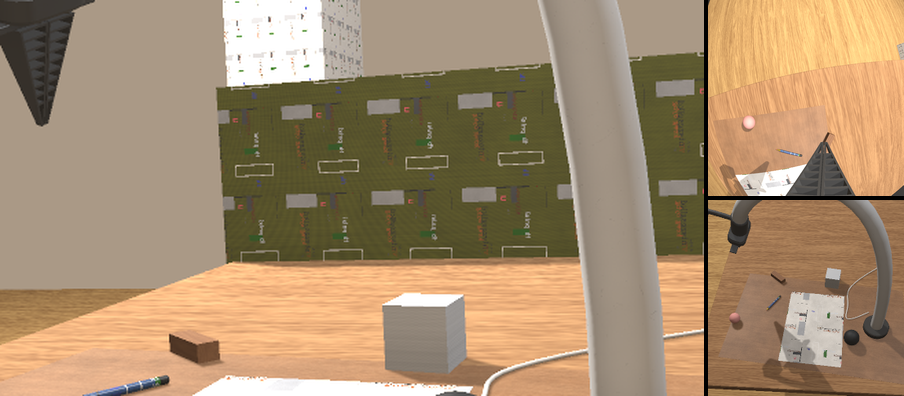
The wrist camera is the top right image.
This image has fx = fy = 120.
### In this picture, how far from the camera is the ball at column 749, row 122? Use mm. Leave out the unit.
306

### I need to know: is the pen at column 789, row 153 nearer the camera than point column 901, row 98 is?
Yes.

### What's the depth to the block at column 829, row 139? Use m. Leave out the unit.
0.364

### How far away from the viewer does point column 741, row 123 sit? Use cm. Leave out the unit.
33.6

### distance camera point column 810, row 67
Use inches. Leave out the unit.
40.7

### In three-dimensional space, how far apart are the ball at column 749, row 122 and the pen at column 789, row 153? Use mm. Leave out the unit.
157

